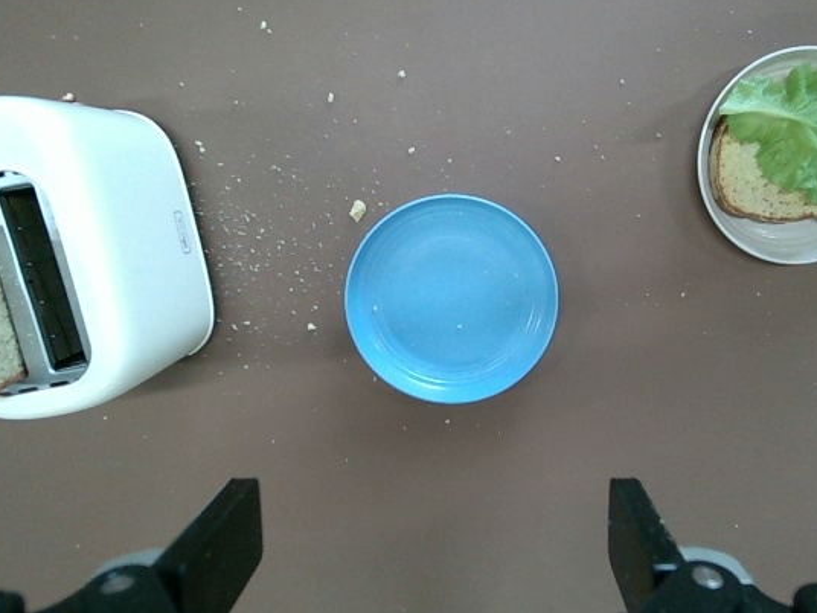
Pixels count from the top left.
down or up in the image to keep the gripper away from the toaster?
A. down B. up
A. down
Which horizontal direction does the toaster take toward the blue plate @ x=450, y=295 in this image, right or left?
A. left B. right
B. right
